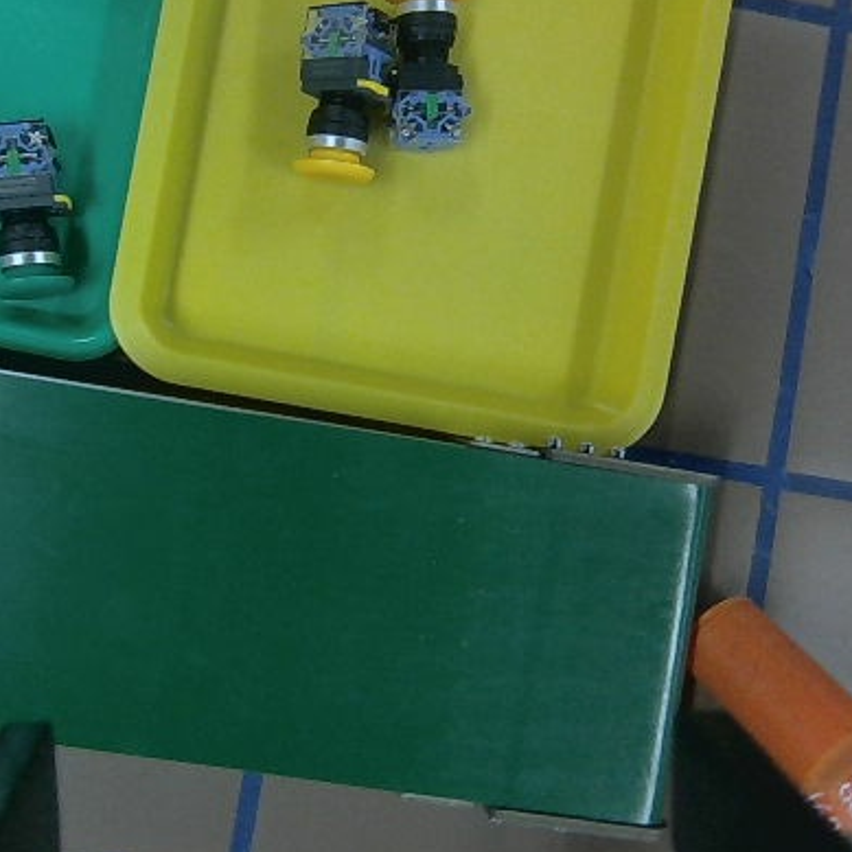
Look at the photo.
fingertip-to-orange cylinder @ (791, 706) distance: 37 cm
sideways and up-down gripper shift to the yellow tray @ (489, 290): 9 cm to the right, 6 cm up
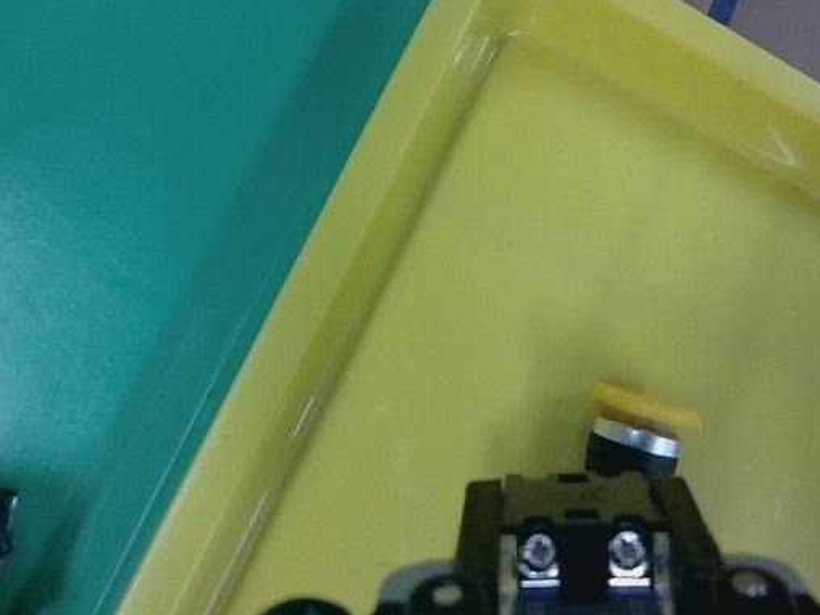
fingertip-to-yellow tray @ (589, 191) distance: 14 cm
sideways and up-down gripper shift to the green tray @ (210, 21): 11 cm to the left, 12 cm up
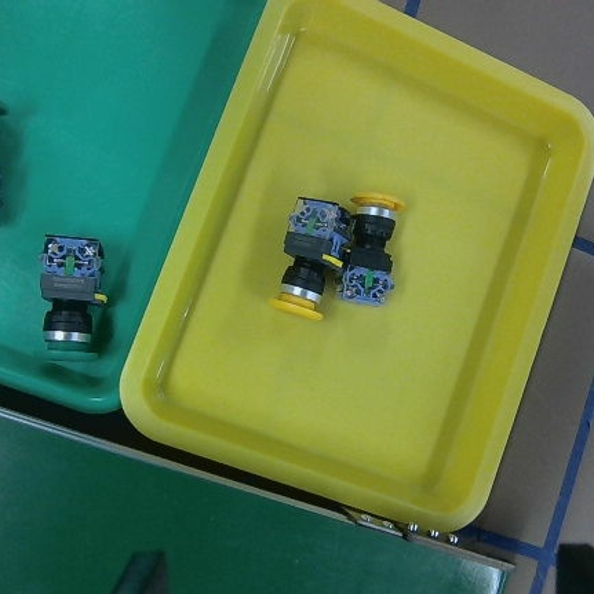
fingertip-to-green tray @ (112, 88) distance: 38 cm
